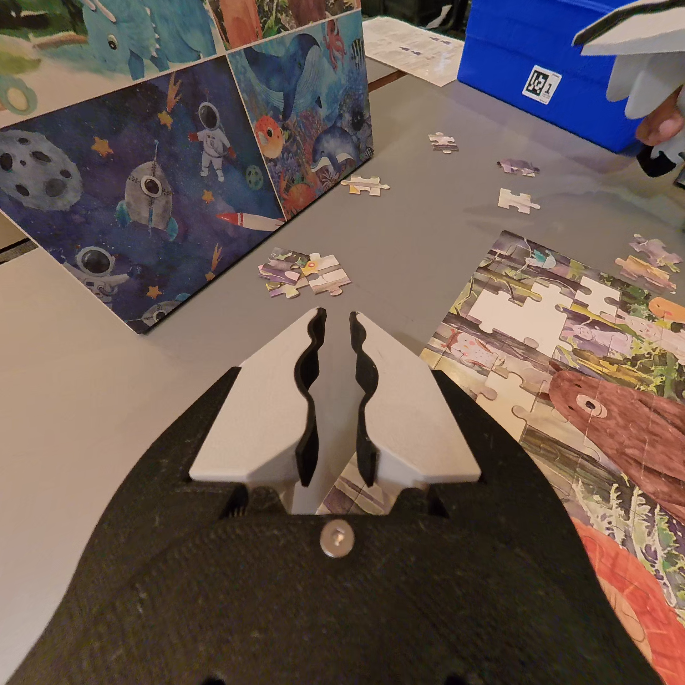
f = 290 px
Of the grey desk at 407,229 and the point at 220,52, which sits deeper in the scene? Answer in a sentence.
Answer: The grey desk at 407,229 is deeper.
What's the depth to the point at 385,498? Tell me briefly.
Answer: 15.3 centimetres from the camera.
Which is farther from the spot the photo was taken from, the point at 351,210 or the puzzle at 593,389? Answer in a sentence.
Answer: The point at 351,210 is deeper.
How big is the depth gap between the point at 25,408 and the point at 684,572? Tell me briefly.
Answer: 2.5 centimetres farther.
